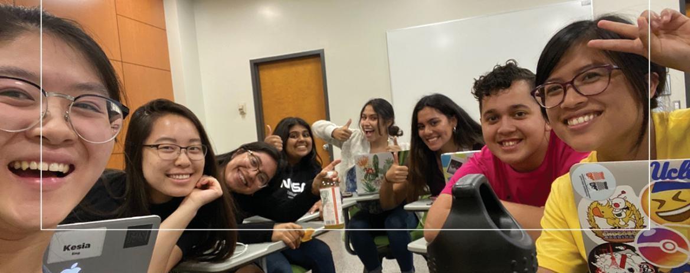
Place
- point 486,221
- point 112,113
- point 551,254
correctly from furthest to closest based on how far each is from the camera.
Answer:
point 112,113
point 551,254
point 486,221

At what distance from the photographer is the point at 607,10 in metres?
0.60

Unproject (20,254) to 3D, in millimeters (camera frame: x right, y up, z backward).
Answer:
(-594, -217, -722)

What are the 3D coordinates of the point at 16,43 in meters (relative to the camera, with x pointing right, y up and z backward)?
(-0.55, 0.16, -0.67)

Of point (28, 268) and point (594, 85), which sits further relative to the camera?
point (28, 268)

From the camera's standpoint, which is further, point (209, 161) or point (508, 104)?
point (209, 161)

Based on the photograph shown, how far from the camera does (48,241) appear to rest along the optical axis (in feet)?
2.50

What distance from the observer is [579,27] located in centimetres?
60

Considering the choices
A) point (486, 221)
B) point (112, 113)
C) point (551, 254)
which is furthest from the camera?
point (112, 113)

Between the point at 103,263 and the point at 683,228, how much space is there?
109cm

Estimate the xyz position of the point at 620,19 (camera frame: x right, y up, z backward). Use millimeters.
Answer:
(415, 176, -596)

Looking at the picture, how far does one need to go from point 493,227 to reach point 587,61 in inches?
11.1

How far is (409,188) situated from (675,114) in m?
0.44

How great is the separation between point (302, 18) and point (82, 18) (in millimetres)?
450

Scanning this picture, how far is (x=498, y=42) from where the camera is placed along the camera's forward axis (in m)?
0.67

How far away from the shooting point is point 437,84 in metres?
0.72

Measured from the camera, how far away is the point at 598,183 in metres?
0.61

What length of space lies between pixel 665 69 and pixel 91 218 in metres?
1.09

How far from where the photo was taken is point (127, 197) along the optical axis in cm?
85

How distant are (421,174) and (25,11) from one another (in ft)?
2.54

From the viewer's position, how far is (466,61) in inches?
27.6

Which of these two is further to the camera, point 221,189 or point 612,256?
point 221,189

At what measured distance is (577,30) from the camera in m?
0.60
